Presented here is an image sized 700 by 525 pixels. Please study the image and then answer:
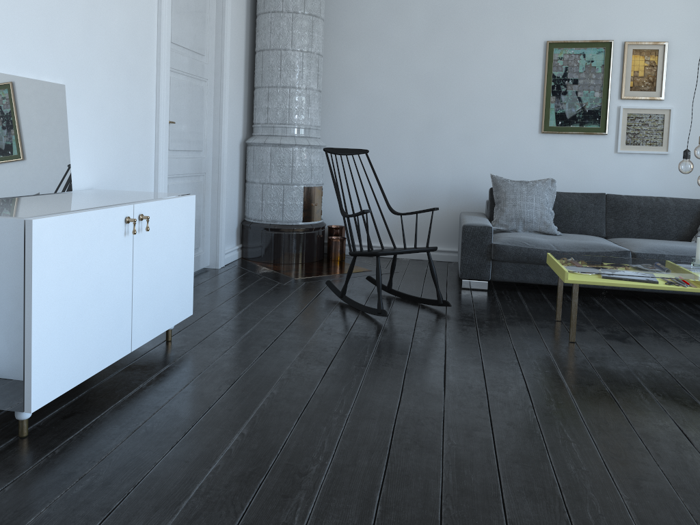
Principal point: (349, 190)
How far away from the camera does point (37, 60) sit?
2655 mm

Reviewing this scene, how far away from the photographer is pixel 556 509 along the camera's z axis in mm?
1688

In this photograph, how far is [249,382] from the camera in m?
2.52

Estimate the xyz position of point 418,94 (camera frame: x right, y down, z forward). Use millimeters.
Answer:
(628, -886, 5555)

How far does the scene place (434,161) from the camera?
5564 mm

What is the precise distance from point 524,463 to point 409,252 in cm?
183

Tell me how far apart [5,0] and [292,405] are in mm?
1992

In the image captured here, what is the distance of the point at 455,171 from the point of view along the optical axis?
18.2 feet

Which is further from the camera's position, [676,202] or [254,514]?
[676,202]

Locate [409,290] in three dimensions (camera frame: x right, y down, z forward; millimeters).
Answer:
(432, 719, 4350)

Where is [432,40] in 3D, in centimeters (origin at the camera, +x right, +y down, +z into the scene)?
(75, -137, 550)

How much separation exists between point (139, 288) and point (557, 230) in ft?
11.8

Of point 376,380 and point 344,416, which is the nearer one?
point 344,416

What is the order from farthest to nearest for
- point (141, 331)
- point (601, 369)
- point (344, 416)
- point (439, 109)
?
point (439, 109) → point (601, 369) → point (141, 331) → point (344, 416)

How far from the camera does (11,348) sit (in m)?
1.88

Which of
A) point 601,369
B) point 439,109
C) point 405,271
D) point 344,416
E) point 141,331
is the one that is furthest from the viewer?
point 439,109

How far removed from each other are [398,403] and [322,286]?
202cm

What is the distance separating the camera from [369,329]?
3.33 m

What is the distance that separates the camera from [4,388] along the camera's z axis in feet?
6.22

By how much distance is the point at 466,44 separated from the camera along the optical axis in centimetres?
546

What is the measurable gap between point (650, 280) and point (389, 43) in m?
3.26

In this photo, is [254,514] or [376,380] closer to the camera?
[254,514]

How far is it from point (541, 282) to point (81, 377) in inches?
126
